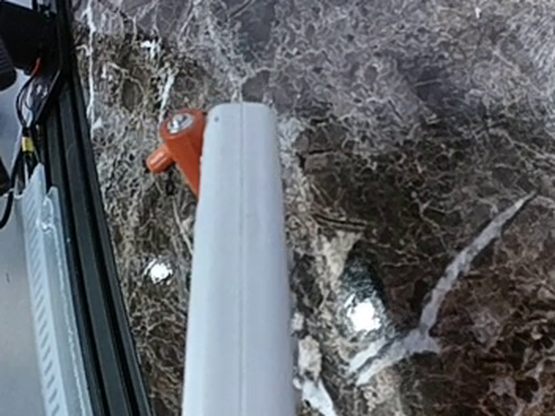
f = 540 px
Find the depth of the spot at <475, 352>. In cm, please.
About 12.5 centimetres
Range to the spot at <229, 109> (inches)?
About 4.5 inches
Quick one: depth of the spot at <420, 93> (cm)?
About 15.4 centimetres
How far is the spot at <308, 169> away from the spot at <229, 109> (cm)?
About 7.5 centimetres
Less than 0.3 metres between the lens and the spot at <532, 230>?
Yes
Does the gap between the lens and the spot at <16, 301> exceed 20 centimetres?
Yes
